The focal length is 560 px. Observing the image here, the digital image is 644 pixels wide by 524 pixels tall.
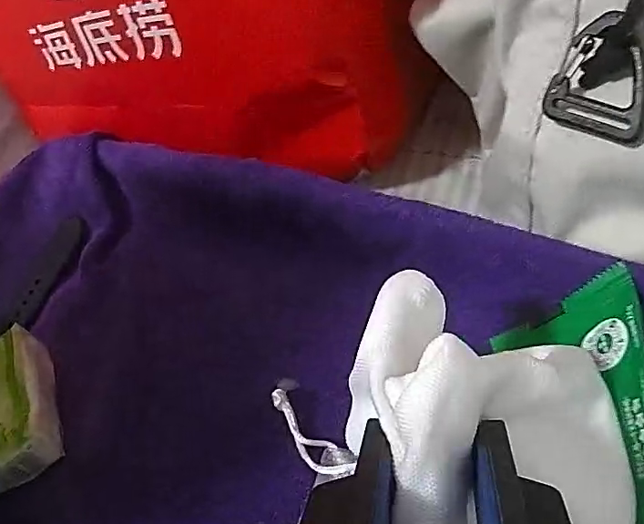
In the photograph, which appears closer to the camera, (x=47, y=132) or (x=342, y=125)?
(x=342, y=125)

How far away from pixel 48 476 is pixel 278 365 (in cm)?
10.4

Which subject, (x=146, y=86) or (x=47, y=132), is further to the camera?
(x=47, y=132)

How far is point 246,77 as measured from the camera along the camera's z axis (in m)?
0.21

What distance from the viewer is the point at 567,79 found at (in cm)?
15.0

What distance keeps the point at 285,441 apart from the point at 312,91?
126 mm

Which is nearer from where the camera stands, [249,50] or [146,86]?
[249,50]

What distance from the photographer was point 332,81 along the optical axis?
0.662 ft

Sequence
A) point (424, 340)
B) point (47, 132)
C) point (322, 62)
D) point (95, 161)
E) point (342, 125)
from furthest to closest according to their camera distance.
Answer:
point (47, 132), point (95, 161), point (342, 125), point (322, 62), point (424, 340)

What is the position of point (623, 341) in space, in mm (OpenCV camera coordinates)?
(85, 22, 142)

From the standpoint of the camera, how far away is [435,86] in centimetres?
27.3

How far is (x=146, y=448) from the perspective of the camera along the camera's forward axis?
18.9cm

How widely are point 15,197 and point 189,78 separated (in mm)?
127

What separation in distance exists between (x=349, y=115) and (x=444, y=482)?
0.505 feet

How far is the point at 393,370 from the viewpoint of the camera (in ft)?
0.41

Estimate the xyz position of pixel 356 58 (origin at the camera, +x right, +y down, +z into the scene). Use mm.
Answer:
(11, -76, 200)

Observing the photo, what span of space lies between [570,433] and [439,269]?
80 millimetres

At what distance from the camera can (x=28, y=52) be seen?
0.25 meters

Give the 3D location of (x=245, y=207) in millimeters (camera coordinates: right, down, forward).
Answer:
(-31, -22, 225)

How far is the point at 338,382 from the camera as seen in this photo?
18.8cm

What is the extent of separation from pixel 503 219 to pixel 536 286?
0.03 m

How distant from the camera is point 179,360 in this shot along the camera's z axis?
0.21m

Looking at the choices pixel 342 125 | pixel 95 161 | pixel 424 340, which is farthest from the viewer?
pixel 95 161
